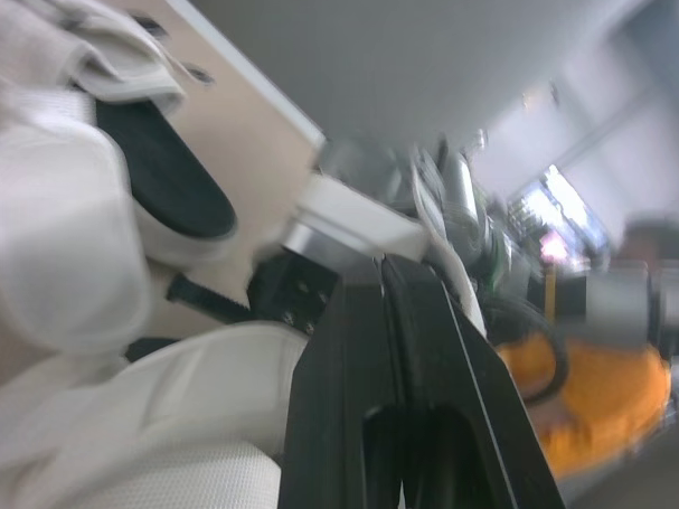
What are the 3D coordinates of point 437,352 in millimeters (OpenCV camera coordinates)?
(14, 14, 62)

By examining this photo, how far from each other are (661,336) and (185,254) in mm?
330

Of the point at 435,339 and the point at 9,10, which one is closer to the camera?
the point at 435,339

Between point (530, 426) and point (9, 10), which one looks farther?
point (9, 10)

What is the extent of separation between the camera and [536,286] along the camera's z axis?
336 mm

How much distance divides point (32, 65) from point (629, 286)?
409 millimetres

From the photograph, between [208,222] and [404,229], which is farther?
[208,222]

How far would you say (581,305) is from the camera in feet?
1.076

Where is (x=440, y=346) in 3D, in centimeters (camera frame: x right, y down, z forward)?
(1.4, 1.3, 6.3)

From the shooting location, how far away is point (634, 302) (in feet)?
1.046

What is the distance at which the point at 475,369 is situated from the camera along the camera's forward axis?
0.061m

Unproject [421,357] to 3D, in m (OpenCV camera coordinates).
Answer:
(0.011, 0.014, 0.061)

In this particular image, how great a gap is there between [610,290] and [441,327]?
320mm

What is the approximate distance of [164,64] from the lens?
12.29 inches

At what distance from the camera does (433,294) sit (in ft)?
0.232

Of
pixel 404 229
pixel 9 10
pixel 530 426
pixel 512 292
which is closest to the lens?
pixel 530 426

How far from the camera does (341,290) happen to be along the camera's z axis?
7.2 centimetres

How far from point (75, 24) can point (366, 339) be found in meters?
0.277

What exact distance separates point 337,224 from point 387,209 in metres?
0.017

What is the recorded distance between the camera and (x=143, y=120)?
29.4cm

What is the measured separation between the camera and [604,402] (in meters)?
0.920

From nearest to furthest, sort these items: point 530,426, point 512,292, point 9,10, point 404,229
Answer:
point 530,426
point 404,229
point 9,10
point 512,292
